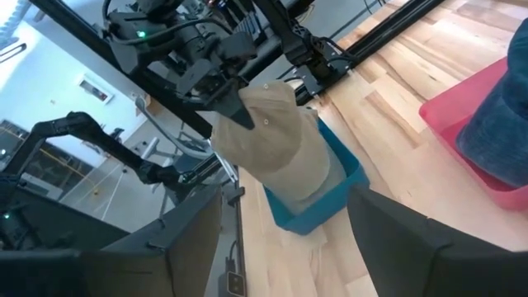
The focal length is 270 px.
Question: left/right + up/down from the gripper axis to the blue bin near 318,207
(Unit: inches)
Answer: 3.5 in to the right / 8.1 in down

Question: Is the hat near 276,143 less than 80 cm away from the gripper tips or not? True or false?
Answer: true

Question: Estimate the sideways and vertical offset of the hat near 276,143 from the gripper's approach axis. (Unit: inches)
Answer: 0.5 in to the right / 3.4 in down

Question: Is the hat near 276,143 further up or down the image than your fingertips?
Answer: up

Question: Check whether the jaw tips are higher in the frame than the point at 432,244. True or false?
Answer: true

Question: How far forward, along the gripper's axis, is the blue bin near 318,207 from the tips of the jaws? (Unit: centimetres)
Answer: ~31.5 cm

